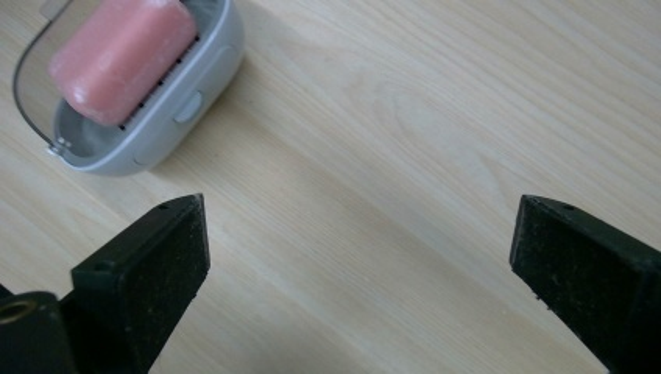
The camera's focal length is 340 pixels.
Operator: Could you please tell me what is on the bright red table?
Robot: The table is light wood, not red.
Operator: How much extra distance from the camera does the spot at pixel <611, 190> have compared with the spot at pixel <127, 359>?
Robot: Close to 0.16 m.
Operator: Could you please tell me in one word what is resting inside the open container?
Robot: Soap
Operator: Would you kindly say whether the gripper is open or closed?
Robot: The gripper is open.
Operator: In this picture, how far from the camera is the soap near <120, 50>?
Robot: Approximately 0.17 m.
